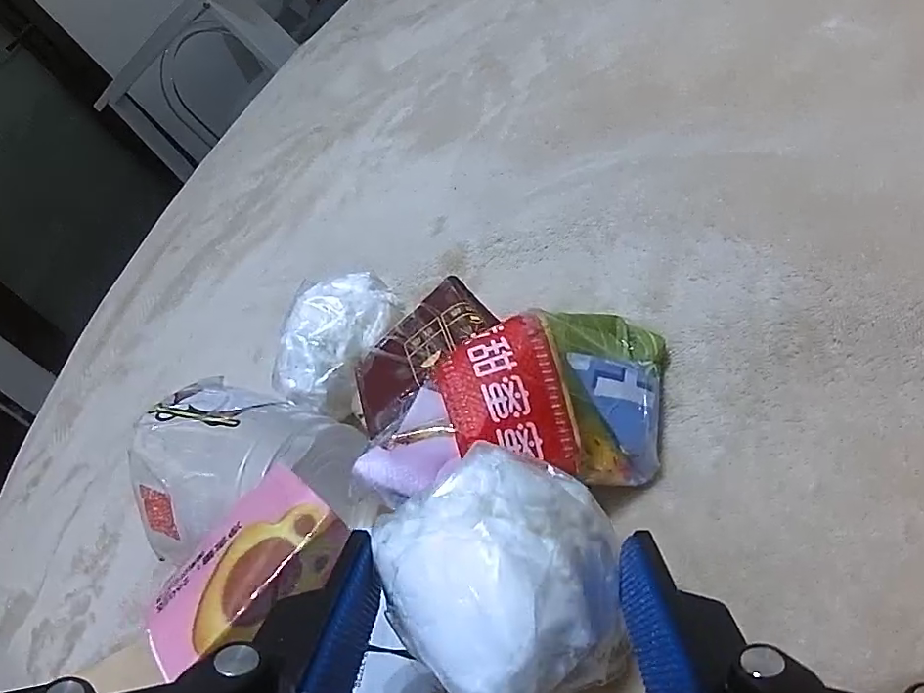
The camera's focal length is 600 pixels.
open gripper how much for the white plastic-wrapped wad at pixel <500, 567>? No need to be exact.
around 0.05 metres
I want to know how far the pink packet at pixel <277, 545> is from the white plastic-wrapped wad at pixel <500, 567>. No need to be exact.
around 0.06 metres
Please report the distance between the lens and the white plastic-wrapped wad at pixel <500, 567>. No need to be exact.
around 0.10 metres
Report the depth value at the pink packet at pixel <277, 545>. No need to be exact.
around 0.13 metres
